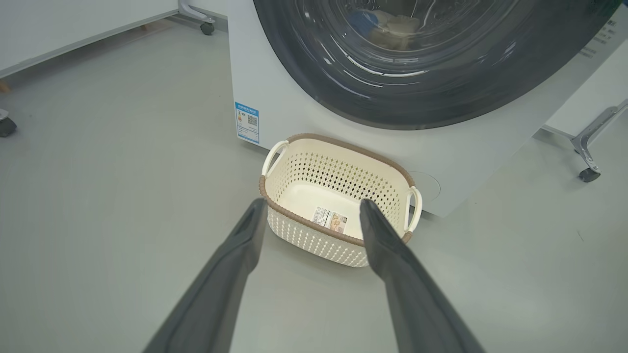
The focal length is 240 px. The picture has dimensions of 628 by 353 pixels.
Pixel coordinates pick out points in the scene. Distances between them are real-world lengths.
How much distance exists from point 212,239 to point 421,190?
482 mm

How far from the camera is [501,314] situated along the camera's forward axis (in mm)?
487

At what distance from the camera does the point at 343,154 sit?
0.560 m

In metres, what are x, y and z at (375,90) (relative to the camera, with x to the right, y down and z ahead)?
(0.106, -0.143, 0.417)

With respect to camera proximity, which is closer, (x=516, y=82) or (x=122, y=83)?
(x=516, y=82)

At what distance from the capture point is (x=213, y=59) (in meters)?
0.999

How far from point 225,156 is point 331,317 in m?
0.474

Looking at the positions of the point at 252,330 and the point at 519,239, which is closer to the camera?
the point at 252,330

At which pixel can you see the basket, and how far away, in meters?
(342,147), 0.550 meters

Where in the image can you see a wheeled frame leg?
(588, 173)

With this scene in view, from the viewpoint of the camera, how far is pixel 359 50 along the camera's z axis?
1.396 feet

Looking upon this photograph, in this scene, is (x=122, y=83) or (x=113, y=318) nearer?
(x=113, y=318)

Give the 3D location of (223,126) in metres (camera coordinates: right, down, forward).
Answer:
(-0.284, -0.141, 0.738)

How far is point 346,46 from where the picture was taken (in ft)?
1.385

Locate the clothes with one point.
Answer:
[393, 26]

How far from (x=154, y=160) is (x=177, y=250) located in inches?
10.75

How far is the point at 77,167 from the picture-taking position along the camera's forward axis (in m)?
0.558

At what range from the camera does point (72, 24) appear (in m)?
0.731

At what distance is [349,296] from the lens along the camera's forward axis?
1.520 ft

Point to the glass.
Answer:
(432, 44)

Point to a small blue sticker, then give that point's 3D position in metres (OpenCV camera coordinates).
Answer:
(246, 122), at (-0.179, -0.128, 0.624)

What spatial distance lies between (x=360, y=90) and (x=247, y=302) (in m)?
0.433
